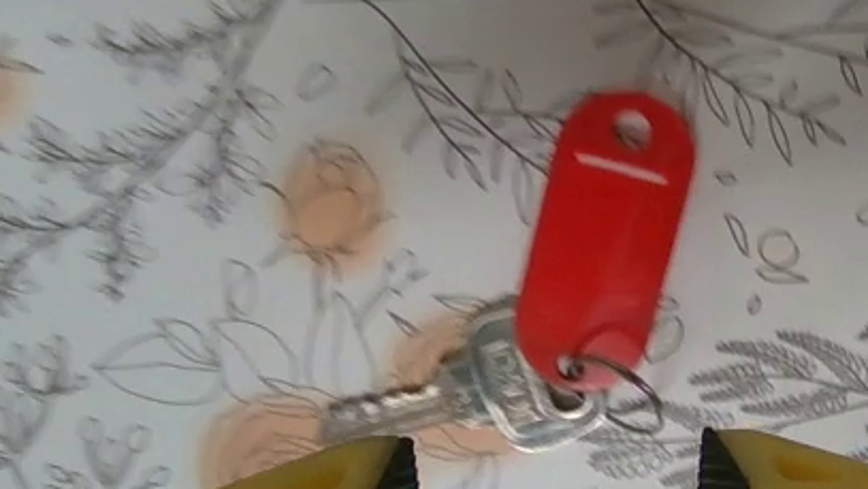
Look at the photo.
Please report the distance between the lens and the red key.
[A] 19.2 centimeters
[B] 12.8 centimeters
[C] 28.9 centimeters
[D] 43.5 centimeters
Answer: [B] 12.8 centimeters
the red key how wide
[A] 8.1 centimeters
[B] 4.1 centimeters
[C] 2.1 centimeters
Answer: [C] 2.1 centimeters
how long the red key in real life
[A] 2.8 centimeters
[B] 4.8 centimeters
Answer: [B] 4.8 centimeters
